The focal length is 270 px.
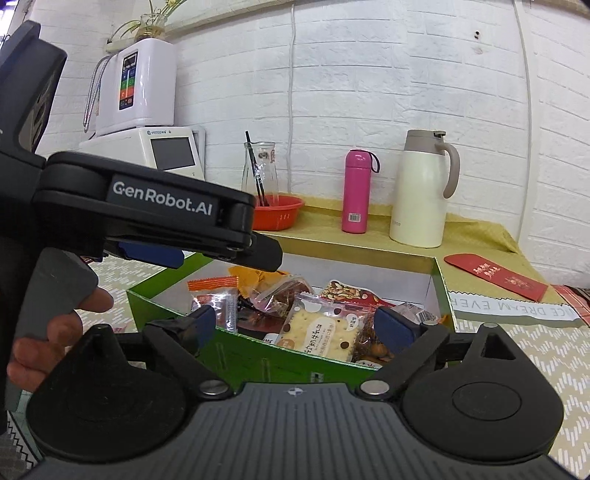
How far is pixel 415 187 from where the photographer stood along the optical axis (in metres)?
0.550

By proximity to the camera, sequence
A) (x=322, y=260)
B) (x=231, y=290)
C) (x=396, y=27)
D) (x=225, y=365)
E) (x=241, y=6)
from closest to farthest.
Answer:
(x=225, y=365), (x=231, y=290), (x=322, y=260), (x=396, y=27), (x=241, y=6)

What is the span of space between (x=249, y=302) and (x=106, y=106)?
33.59 inches

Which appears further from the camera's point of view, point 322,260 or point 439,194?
point 439,194

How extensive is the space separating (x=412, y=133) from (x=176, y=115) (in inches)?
29.95

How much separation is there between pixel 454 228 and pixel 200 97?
855 mm

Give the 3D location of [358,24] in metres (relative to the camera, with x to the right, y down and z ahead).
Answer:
(0.170, -0.586, 0.561)

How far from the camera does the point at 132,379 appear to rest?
0.171 ft

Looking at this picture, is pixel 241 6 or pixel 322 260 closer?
pixel 322 260

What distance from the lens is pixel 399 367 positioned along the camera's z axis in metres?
0.064

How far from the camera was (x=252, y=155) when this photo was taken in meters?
0.628

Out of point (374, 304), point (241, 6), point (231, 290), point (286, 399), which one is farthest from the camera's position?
point (241, 6)

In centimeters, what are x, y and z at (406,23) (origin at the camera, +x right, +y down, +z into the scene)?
(29.3, -57.8, 51.8)

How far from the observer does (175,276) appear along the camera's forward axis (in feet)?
0.922

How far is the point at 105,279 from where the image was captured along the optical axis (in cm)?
37.1

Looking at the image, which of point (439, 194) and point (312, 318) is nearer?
point (312, 318)

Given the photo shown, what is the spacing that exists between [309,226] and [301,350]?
0.514m

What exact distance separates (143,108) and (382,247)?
73.0 centimetres

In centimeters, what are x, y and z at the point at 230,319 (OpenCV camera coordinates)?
(-6.2, 7.4, 24.8)

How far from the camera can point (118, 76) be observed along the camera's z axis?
60.7 centimetres

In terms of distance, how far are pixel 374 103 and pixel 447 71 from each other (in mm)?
227

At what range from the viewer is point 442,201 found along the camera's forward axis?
539mm

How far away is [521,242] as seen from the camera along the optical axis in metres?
0.567
